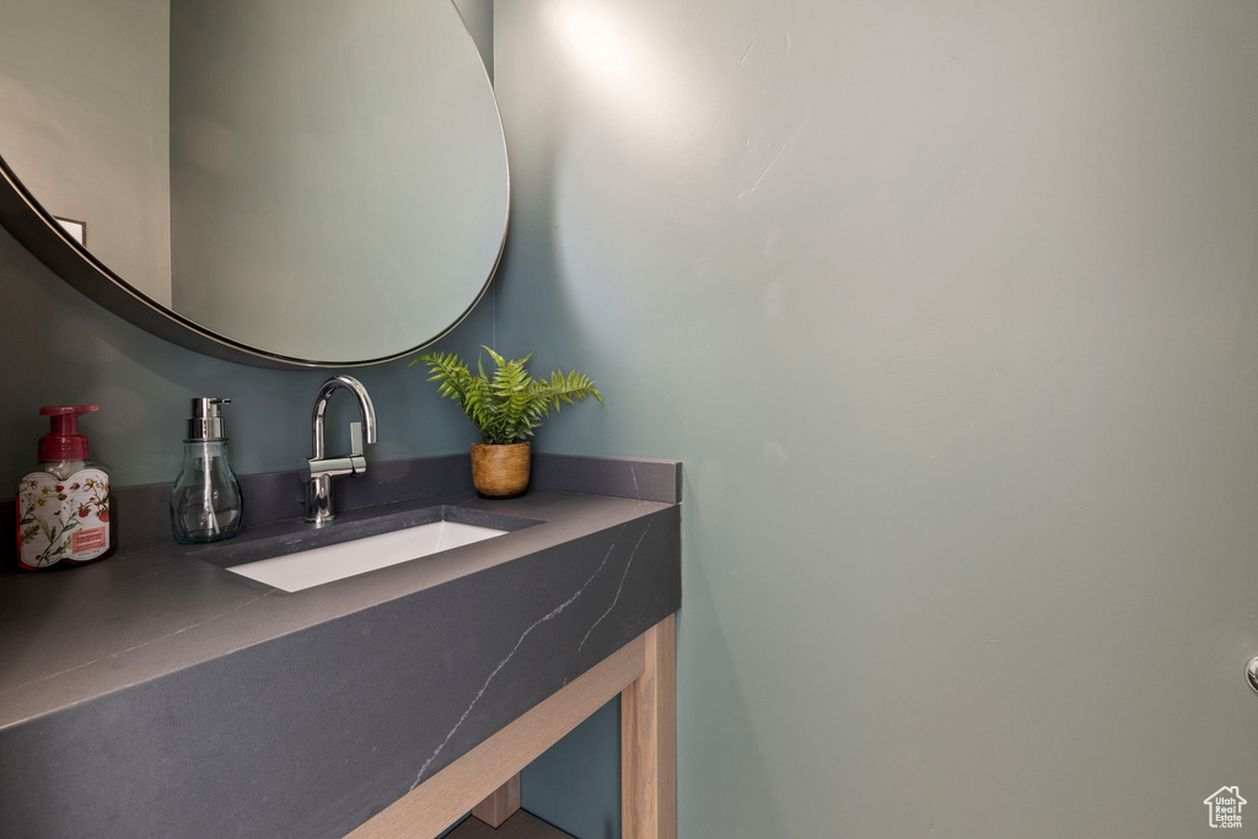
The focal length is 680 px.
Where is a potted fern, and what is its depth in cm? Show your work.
Location: (504, 413)
Opposite edges: (453, 353), (526, 488)
Span in the image = √((526 − 453)² + (488 − 353)²) = 153 px
Actual span ≈ 23.7 cm
Distance from the camera = focal length × actual span / span in the image = 680 × 23.7 / 153 = 105.3 cm
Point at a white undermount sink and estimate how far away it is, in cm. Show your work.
Location: (361, 554)
Opposite edges: (227, 569), (505, 531)
Span in the image = √((505 − 227)² + (569 − 531)²) = 281 px
Actual span ≈ 36.3 cm
Distance from the camera = focal length × actual span / span in the image = 680 × 36.3 / 281 = 87.8 cm
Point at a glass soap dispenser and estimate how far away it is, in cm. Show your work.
Location: (205, 479)
Opposite edges: (204, 541), (208, 397)
Span in the image = √((208 − 204)² + (541 − 397)²) = 144 px
Actual span ≈ 16.6 cm
Distance from the camera = focal length × actual span / span in the image = 680 × 16.6 / 144 = 78.4 cm
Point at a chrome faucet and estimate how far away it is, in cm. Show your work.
Location: (337, 463)
Opposite edges: (316, 523), (354, 377)
Span in the image = √((354 − 316)² + (523 − 377)²) = 151 px
Actual span ≈ 19.8 cm
Distance from the camera = focal length × actual span / span in the image = 680 × 19.8 / 151 = 89.2 cm
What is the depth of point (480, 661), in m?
0.666
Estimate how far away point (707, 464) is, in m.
0.987
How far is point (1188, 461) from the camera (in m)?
0.708
